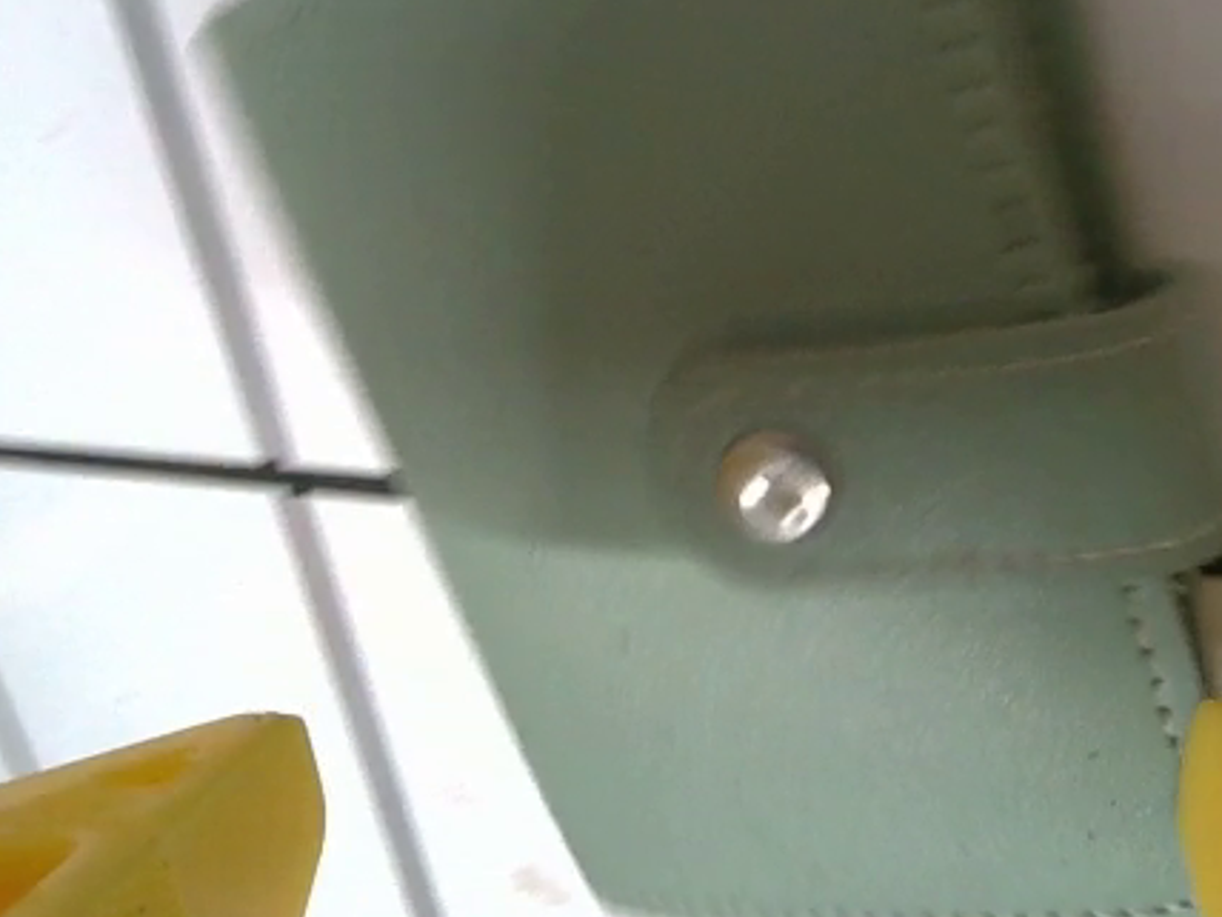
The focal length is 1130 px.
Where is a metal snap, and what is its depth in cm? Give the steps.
Position in the image: (775, 487)
Edges: (730, 448), (813, 531)
Size in pixels = √((813 − 730)² + (531 − 448)²) = 117 px
True size ≈ 1.0 cm
Depth = focal length × true size / size in pixels = 1130 × 1.0 / 117 = 9.7 cm
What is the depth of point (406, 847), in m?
0.173
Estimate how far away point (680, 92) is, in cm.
8.9
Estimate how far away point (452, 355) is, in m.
0.108
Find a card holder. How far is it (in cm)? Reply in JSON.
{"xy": [695, 367], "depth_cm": 9.7}
